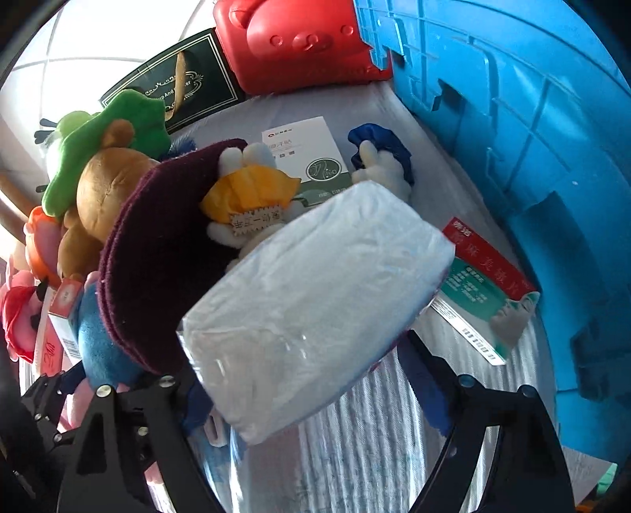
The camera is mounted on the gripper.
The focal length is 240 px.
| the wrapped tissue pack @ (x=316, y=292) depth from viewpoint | 0.07 m |
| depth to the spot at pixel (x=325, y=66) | 0.29 m |
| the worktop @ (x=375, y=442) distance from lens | 0.14 m |
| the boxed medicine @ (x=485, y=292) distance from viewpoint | 0.15 m |
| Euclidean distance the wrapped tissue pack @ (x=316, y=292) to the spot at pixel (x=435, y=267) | 0.04 m |
